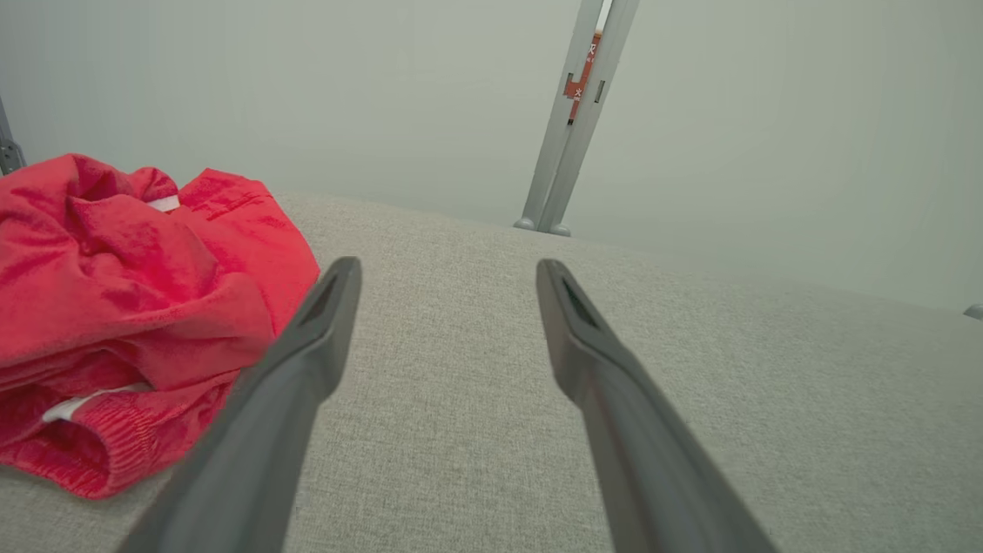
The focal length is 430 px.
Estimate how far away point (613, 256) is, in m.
0.443
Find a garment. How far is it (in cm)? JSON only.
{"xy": [81, 305], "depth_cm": 15.7}
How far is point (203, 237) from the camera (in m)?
0.261
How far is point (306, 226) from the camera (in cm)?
39.8
